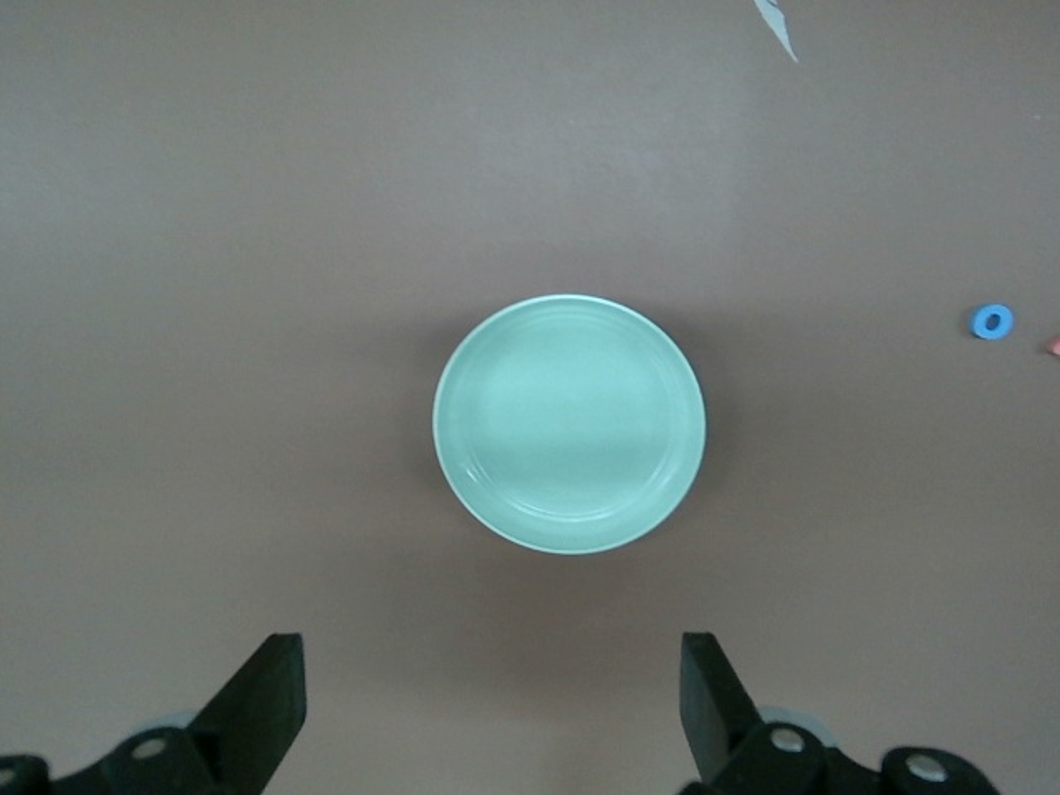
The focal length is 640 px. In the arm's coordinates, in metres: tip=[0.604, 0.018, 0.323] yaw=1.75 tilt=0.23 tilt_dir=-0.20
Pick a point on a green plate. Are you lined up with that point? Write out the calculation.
Green plate: pixel (572, 418)
Spot straight below the gripper: (559, 357)
Offset right in the image ≈ 0.010 m
Offset up in the image ≈ -0.047 m
Image right, in the arm's axes = (cos(yaw), sin(yaw)) = (cos(1.75), sin(1.75)) = (-0.178, 0.984)
Image up, in the arm's axes = (-sin(yaw), cos(yaw)) = (-0.984, -0.178)
Move = offset right * image right + offset up * image up = 0.010 * (-0.178, 0.984) + (-0.047) * (-0.984, -0.178) = (0.044, 0.018) m
Goal = tip + move = (0.604, 0.018) + (0.044, 0.018) = (0.648, 0.036) m
Length of the move = sqrt(0.044^2 + 0.018^2) = 0.048 m
Lined up (within 0.02 m)? 0.048 >= 0.02, so no
